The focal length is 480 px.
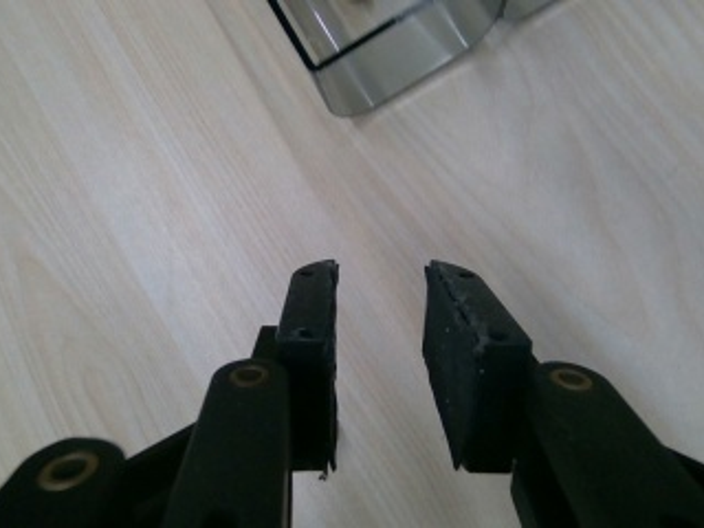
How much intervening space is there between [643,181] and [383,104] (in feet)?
0.287

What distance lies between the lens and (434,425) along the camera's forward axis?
0.156m

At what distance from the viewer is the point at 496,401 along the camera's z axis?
0.072 metres

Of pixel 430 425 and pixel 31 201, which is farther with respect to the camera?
pixel 31 201

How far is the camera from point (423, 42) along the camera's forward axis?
13.7cm

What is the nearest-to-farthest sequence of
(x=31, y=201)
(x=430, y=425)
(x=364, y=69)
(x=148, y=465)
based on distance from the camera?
(x=148, y=465) < (x=364, y=69) < (x=430, y=425) < (x=31, y=201)

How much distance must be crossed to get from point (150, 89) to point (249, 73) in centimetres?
3.9

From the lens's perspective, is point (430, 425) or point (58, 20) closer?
point (430, 425)

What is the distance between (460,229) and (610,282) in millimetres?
49

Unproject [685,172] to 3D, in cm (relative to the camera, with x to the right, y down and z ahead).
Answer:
(10.5, -2.9, 15.4)

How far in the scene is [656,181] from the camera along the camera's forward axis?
0.155 meters

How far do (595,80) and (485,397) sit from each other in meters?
0.132

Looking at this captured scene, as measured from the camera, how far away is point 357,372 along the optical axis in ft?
0.526

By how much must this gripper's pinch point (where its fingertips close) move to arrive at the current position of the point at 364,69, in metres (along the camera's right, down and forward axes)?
(-0.001, -0.063, 0.020)

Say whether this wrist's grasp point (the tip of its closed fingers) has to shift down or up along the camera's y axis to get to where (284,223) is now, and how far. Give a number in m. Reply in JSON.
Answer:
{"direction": "up", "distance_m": 0.023}

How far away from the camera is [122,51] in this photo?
17.9 centimetres

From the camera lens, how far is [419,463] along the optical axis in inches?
6.15

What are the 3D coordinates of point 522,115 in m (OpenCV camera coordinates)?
(0.056, -0.049, 0.161)

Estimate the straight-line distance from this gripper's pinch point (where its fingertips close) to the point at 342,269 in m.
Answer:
0.052

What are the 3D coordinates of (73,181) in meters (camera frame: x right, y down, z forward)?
(-0.106, -0.031, 0.177)

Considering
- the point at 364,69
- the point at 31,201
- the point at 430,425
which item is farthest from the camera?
the point at 31,201

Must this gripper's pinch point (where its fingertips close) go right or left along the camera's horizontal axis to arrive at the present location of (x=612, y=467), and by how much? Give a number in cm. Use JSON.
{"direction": "right", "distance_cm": 2.5}

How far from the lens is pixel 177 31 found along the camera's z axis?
17.7cm

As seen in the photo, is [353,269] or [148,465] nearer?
[148,465]

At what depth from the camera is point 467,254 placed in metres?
0.159

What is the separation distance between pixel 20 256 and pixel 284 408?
165mm

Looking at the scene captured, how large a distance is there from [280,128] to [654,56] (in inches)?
4.93
